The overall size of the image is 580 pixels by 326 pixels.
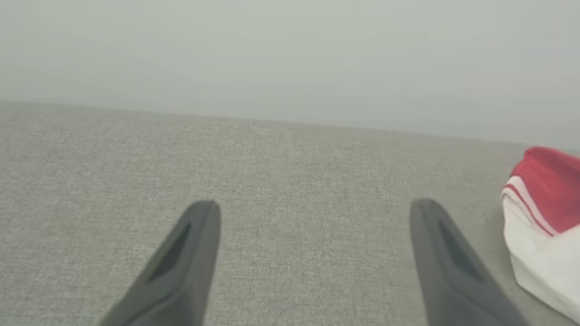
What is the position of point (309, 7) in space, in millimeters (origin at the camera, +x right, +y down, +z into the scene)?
(22, -174, 546)

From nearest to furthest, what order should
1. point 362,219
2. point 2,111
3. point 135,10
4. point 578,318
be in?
1. point 578,318
2. point 362,219
3. point 2,111
4. point 135,10

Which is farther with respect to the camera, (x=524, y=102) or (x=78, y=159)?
(x=524, y=102)

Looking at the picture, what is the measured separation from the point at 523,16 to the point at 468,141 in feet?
0.721

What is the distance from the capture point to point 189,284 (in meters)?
0.083

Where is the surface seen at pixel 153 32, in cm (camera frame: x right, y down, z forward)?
(-15.3, -14.6, 56.0)

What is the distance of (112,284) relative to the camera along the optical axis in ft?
0.800

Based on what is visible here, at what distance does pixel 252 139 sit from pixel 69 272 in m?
0.189

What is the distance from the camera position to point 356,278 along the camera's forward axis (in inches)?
10.16

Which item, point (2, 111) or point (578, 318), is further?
point (2, 111)

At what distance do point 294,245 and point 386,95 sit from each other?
0.367 metres

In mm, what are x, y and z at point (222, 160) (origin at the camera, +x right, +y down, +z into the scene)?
(-50, -2, 362)

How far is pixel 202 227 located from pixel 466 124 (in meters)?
0.586

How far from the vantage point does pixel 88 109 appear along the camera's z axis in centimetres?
44.0

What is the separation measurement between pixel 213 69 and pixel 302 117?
0.122m

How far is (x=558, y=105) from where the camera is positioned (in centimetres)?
60.8

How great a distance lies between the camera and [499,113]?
0.614 meters

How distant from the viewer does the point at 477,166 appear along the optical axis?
38.9cm

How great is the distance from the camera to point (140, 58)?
0.574m

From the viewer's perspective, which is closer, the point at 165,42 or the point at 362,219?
the point at 362,219

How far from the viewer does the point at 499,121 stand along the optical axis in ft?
2.032

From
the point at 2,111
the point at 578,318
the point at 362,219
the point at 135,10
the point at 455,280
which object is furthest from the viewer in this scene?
the point at 135,10

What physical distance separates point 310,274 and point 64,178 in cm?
17.6
